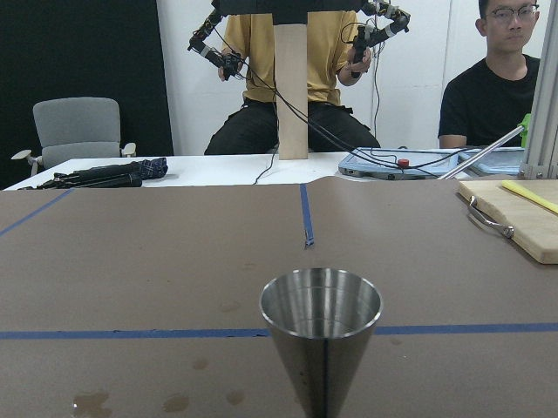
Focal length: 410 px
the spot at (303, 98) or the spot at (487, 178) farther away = The spot at (303, 98)
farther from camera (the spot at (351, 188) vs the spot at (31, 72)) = The spot at (31, 72)
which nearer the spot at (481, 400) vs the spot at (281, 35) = The spot at (481, 400)
